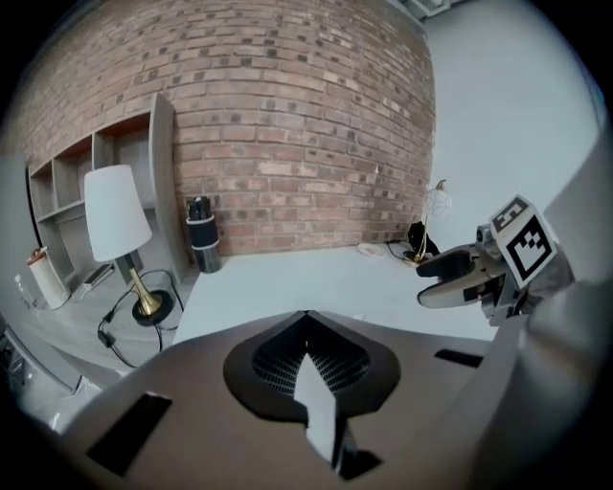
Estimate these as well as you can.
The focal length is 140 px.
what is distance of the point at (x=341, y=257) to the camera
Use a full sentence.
The point at (x=341, y=257) sits 62.8 cm from the camera.
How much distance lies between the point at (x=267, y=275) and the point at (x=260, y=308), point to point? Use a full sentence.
In the real scene, the point at (x=267, y=275) and the point at (x=260, y=308) are separated by 14.7 cm, point to point.
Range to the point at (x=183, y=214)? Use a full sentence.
The estimated depth of the point at (x=183, y=214) from the camera is 43.9 cm.
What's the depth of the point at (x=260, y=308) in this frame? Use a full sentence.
The camera sees the point at (x=260, y=308) at a depth of 34.7 cm.
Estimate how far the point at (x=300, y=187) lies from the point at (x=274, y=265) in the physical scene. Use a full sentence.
Measured point to point, the point at (x=274, y=265) and the point at (x=300, y=187) are 32.0 cm apart.
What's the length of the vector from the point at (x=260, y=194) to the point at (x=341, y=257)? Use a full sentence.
The point at (x=260, y=194) and the point at (x=341, y=257) sit about 42.7 cm from each other.
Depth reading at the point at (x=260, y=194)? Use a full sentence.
The distance between the camera and the point at (x=260, y=194) comes out to 50.8 cm.
